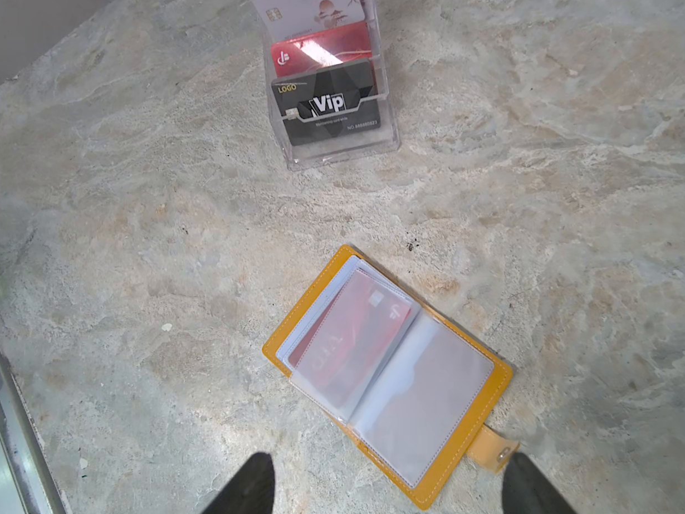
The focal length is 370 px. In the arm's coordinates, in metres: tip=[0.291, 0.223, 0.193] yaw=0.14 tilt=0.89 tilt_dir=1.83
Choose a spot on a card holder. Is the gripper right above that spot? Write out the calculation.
Card holder: pixel (397, 372)
Where the gripper would land: (416, 452)
Error right in the picture: about -0.011 m
Error up in the picture: about 0.049 m
Picture right, in the arm's axes = (cos(yaw), sin(yaw)) = (cos(0.14), sin(0.14)) = (0.990, 0.140)
Picture up, in the arm's axes = (-sin(yaw), cos(yaw)) = (-0.140, 0.990)
Move = error right * picture right + error up * picture up = -0.011 * (0.990, 0.140) + 0.049 * (-0.140, 0.990) = (-0.018, 0.047) m
Target = tip + move = (0.291, 0.223) + (-0.018, 0.047) = (0.273, 0.270) m
Distance to move = sqrt((-0.018)^2 + 0.047^2) = 0.050 m
Lined up (within 0.02 m)? 0.050 >= 0.02, so no
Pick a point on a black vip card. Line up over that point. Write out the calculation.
Black vip card: pixel (327, 94)
Where the gripper would land: (416, 452)
Error right in the picture: about -0.062 m
Error up in the picture: about 0.263 m
Picture right, in the arm's axes = (cos(yaw), sin(yaw)) = (cos(0.14), sin(0.14)) = (0.990, 0.140)
Picture up, in the arm's axes = (-sin(yaw), cos(yaw)) = (-0.140, 0.990)
Move = error right * picture right + error up * picture up = -0.062 * (0.990, 0.140) + 0.263 * (-0.140, 0.990) = (-0.098, 0.252) m
Target = tip + move = (0.291, 0.223) + (-0.098, 0.252) = (0.193, 0.475) m
Distance to move = sqrt((-0.098)^2 + 0.252^2) = 0.270 m
Lined up to begin with (within 0.02 m)? 0.270 >= 0.02, so no
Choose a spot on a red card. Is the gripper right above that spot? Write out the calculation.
Red card: pixel (338, 45)
Where the gripper would land: (416, 452)
Error right in the picture: about -0.049 m
Error up in the picture: about 0.296 m
Picture right, in the arm's axes = (cos(yaw), sin(yaw)) = (cos(0.14), sin(0.14)) = (0.990, 0.140)
Picture up, in the arm's axes = (-sin(yaw), cos(yaw)) = (-0.140, 0.990)
Move = error right * picture right + error up * picture up = -0.049 * (0.990, 0.140) + 0.296 * (-0.140, 0.990) = (-0.090, 0.286) m
Target = tip + move = (0.291, 0.223) + (-0.090, 0.286) = (0.201, 0.509) m
Distance to move = sqrt((-0.090)^2 + 0.286^2) = 0.300 m
Lined up (within 0.02 m)? 0.300 >= 0.02, so no
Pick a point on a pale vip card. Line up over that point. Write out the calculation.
Pale vip card: pixel (327, 6)
Where the gripper would land: (416, 452)
Error right in the picture: about -0.056 m
Error up in the picture: about 0.321 m
Picture right, in the arm's axes = (cos(yaw), sin(yaw)) = (cos(0.14), sin(0.14)) = (0.990, 0.140)
Picture up, in the arm's axes = (-sin(yaw), cos(yaw)) = (-0.140, 0.990)
Move = error right * picture right + error up * picture up = -0.056 * (0.990, 0.140) + 0.321 * (-0.140, 0.990) = (-0.100, 0.310) m
Target = tip + move = (0.291, 0.223) + (-0.100, 0.310) = (0.191, 0.533) m
Distance to move = sqrt((-0.100)^2 + 0.310^2) = 0.326 m
Lined up to begin with (within 0.02 m)? 0.326 >= 0.02, so no
